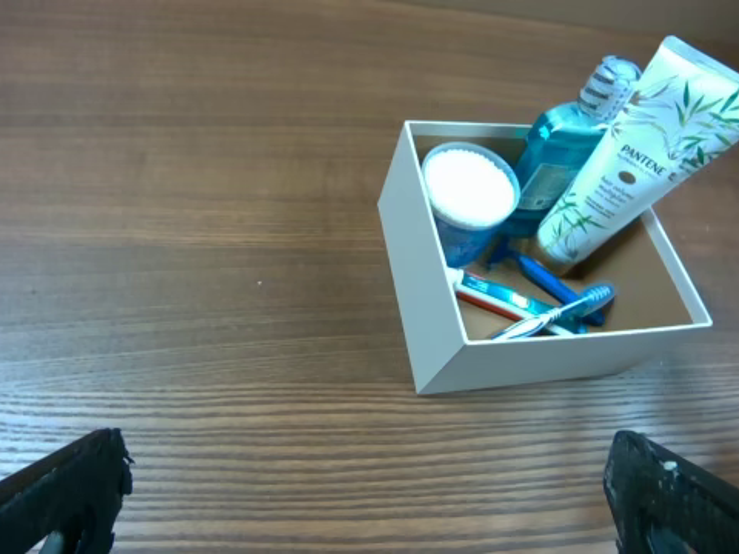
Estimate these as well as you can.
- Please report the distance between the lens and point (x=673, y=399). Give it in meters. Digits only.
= 0.420
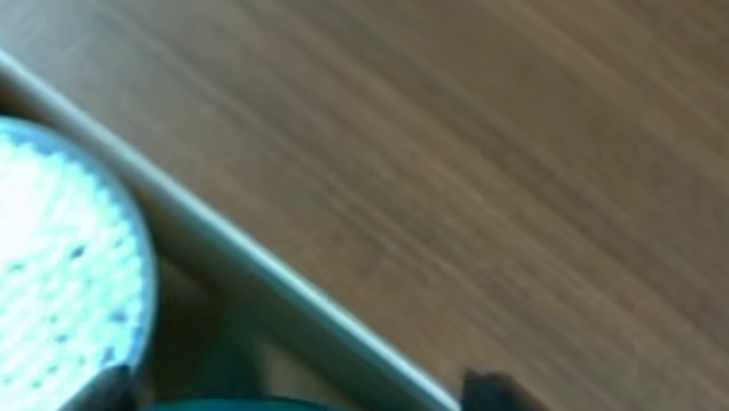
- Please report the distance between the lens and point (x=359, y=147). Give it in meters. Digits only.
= 0.284
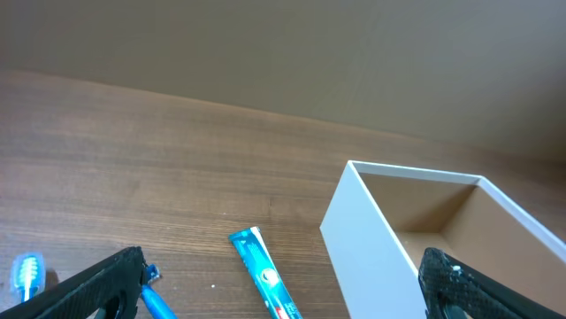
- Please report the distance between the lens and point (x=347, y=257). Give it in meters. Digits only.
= 0.283
